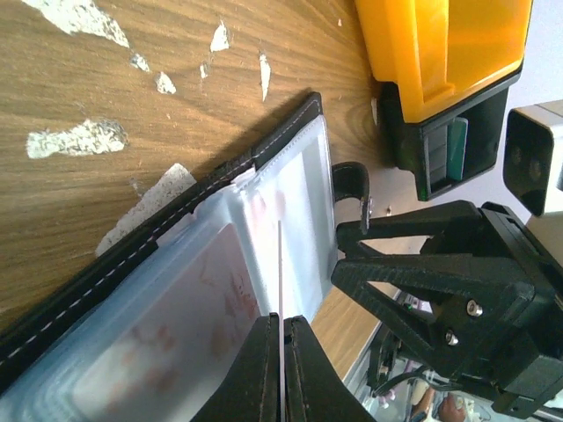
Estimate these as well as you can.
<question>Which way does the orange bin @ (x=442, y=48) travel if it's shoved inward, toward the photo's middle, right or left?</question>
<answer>left</answer>
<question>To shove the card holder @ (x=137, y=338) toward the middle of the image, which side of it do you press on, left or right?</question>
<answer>left</answer>
